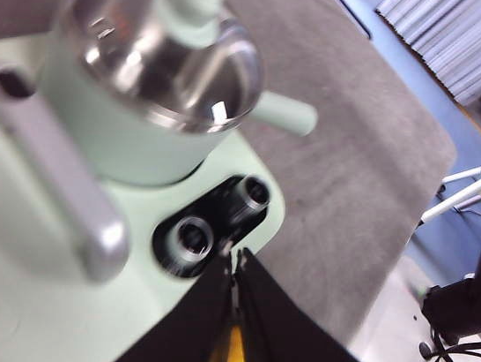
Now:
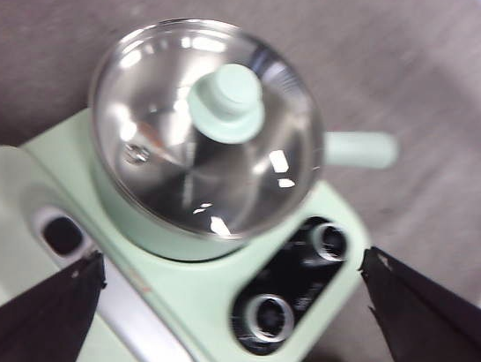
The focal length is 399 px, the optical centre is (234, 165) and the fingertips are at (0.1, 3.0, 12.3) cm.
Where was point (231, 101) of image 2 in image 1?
[195, 2]
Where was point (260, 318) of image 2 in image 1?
[183, 237]
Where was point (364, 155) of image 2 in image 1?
[291, 115]
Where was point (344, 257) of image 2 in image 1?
[266, 206]
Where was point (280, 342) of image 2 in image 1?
[199, 262]
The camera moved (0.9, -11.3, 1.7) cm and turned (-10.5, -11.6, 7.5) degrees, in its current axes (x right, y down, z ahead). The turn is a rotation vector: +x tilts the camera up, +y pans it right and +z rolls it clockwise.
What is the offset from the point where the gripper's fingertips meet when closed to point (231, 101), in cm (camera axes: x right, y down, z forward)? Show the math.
Match in image 1: (195, 2)
Lens distortion: small
Corrected for the turn = (195, 2) rotated by (10.5, 11.6, -7.5) degrees = (248, -88)
Disparity in y = -88 - 101 = -189 px
Pixels from centre = -88 - 165 = -253 px
Depth = (focal length * move down - pixels from centre * move ahead) / disparity = (399 * (-11.3) - (-253) * 1.7) / (-189) = (-4508.7 - (-430.1)) / (-189) = -4078.6 / (-189) = 21.6 cm
Right of the camera = (x - centre x) * depth / focal length = (231 - 234) * 21.6 / 399 = -0.2 cm
Down from the camera = (y - centre y) * depth / focal length = (101 - 165) * 21.6 / 399 = -3.5 cm
From the fingertips = (right, down, depth) - fingertips = (-0.2, -3.5, 21.6) - (0.1, 3.0, 12.3) = (-0.3, -6.5, 9.3) cm
Between the fingers? no
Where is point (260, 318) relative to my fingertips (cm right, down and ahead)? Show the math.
Match in image 1: (183, 237)
Lens distortion: small
Corrected for the turn = (183, 237) rotated by (10.5, 11.6, -7.5) degrees = (269, 164)
Disparity in y = 164 - 318 = -154 px
Pixels from centre = 164 - 165 = -1 px
Depth = (focal length * move down - pixels from centre * move ahead) / disparity = (399 * (-11.3) - (-1) * 1.7) / (-154) = (-4508.7 - (-1.7)) / (-154) = -4507 / (-154) = 29.3 cm
Right of the camera = (x - centre x) * depth / focal length = (260 - 234) * 29.3 / 399 = 1.9 cm
Down from the camera = (y - centre y) * depth / focal length = (318 - 165) * 29.3 / 399 = 11.2 cm
From the fingertips = (right, down, depth) - fingertips = (1.9, 11.2, 29.3) - (0.1, 3.0, 12.3) = (1.8, 8.2, 17.0) cm
Between the fingers? no
